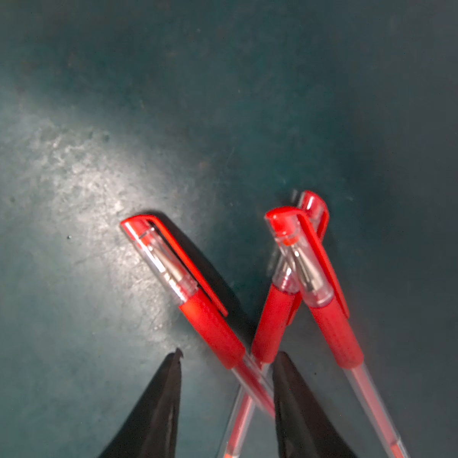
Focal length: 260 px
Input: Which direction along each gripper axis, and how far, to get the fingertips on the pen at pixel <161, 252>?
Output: 2.4 centimeters left / 3.4 centimeters up / 2.3 centimeters forward
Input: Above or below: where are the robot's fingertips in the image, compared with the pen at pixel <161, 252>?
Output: Below
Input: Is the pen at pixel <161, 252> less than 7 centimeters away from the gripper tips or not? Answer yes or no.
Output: Yes
